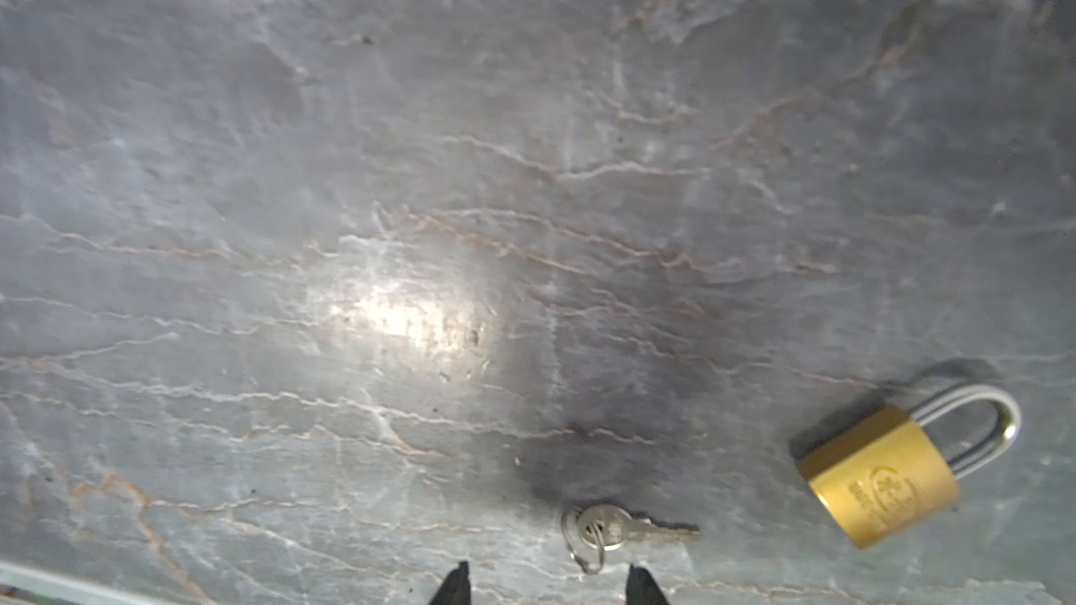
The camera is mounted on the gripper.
> If you cut the photo vertically between the gold padlock and the small key at (619, 525), would the small key at (619, 525) be on the left-hand piece?
yes
> A tight bounding box around the small key at (619, 525) must grow to also include the gold padlock. Which side edge has to be pushed outward, the left or right one?
right
